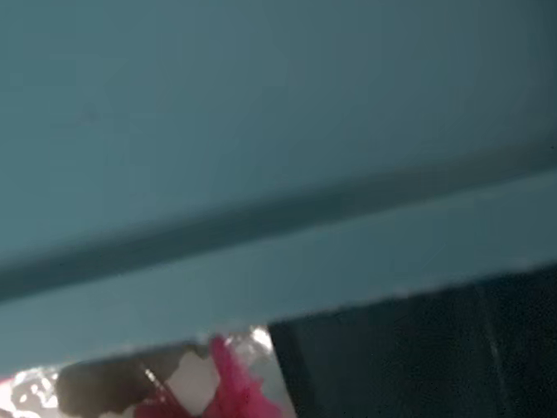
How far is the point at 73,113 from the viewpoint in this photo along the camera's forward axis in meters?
0.050

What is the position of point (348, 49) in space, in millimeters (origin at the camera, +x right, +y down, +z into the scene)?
(6, -13, 50)

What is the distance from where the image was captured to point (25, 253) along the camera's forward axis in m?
0.050

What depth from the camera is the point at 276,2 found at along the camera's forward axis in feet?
0.162

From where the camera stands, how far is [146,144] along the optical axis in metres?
0.050

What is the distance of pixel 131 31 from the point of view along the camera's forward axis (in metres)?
0.049

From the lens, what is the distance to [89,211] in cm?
5.0

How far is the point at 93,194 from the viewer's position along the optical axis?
50mm

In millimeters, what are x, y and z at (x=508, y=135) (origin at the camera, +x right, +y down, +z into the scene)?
(20, -6, 53)

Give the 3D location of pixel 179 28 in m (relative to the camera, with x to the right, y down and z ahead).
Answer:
(-0.009, -0.015, 0.049)

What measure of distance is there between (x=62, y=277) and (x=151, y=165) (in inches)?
0.50

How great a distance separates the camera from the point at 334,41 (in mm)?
50

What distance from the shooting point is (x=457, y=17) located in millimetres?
51
